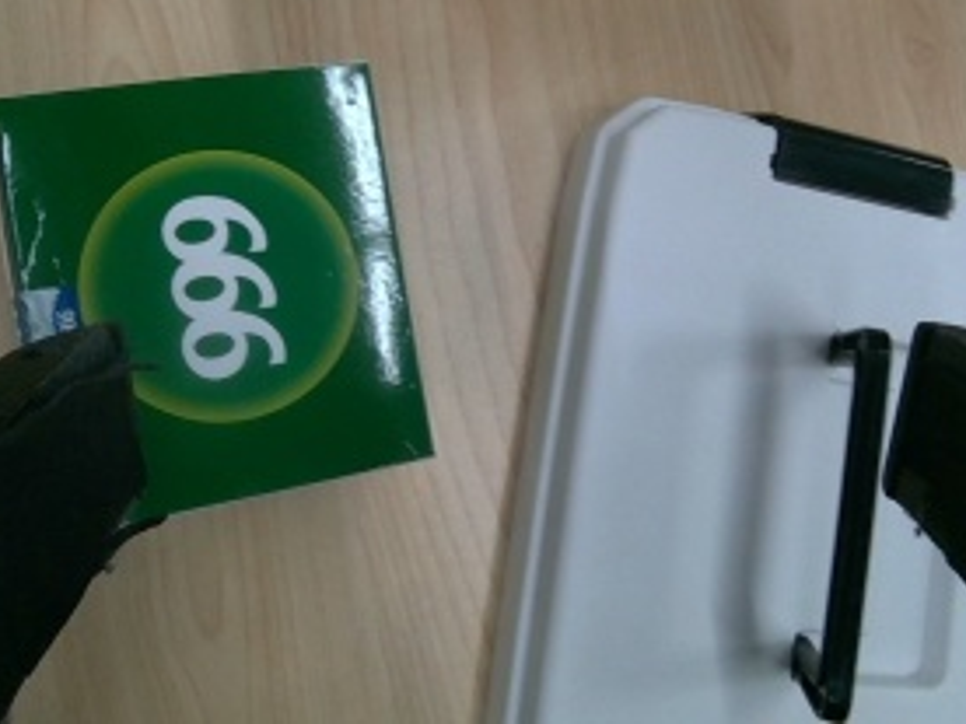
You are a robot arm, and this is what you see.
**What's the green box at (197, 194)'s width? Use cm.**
About 7.4 cm

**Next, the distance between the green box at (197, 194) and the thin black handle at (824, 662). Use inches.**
About 7.6 in

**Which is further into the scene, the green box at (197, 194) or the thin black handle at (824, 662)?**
The thin black handle

